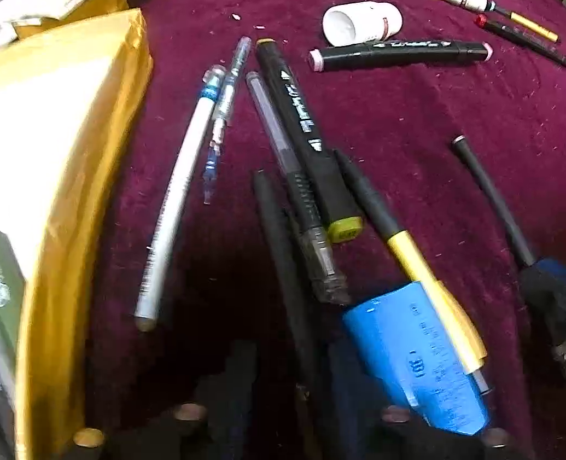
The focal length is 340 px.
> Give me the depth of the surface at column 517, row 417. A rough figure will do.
The picture puts the surface at column 517, row 417 at a depth of 4 in.
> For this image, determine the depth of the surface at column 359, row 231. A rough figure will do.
The picture puts the surface at column 359, row 231 at a depth of 5 in.
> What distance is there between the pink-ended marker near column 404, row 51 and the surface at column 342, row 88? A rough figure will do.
Measured in 3D, the distance from the pink-ended marker near column 404, row 51 to the surface at column 342, row 88 is 2 in.
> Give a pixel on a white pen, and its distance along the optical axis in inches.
column 174, row 201, 6 in
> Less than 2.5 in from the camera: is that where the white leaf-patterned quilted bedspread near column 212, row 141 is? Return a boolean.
I don't see the white leaf-patterned quilted bedspread anywhere in the frame.
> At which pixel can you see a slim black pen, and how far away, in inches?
column 285, row 255, 5 in
